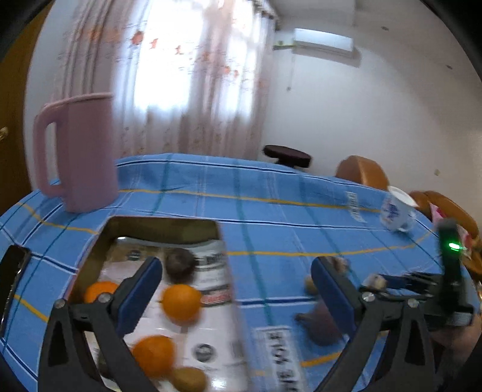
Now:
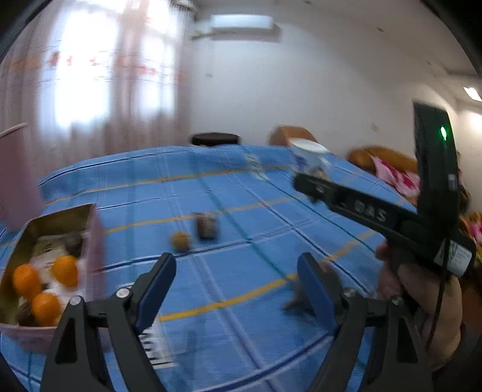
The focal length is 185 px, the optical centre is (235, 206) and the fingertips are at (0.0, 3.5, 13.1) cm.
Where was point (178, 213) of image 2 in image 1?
[301, 248]
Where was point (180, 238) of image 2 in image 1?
[310, 279]
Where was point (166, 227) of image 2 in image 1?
[292, 262]
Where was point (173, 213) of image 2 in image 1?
[297, 248]
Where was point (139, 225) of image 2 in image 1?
[262, 254]
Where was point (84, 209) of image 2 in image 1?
[205, 224]
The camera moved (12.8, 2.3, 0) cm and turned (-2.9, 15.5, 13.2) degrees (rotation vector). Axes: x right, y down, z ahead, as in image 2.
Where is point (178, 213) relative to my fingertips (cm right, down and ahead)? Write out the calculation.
In image 1: (301, 248)
Lens distortion: too large to triangulate
Depth: about 28.8 cm
Right of the camera: about -9.2 cm
Down from the camera: about 1.2 cm
Offset = (right, down, depth) - fingertips = (-9.2, 1.2, 28.8) - (0.0, 3.5, 13.1) = (-9.2, -2.3, 15.7) cm
Between the fingers? no
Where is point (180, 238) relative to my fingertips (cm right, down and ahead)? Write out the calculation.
In image 1: (310, 279)
Lens distortion: too large to triangulate
Depth: about 21.2 cm
Right of the camera: about -6.6 cm
Down from the camera: about 3.8 cm
Offset = (right, down, depth) - fingertips = (-6.6, 3.8, 21.2) - (0.0, 3.5, 13.1) = (-6.6, 0.3, 8.1) cm
Between the fingers? no
